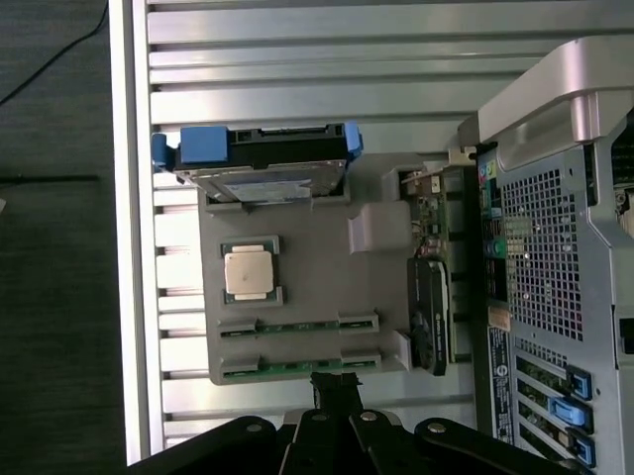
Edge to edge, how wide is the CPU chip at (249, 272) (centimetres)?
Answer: 4.3cm.
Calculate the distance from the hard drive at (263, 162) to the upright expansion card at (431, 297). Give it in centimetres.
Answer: 16.7cm.
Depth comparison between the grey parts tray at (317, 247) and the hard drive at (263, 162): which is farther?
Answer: The grey parts tray.
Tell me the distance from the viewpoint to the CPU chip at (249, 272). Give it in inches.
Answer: 14.0in.
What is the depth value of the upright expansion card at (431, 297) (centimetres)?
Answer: 30.0cm.
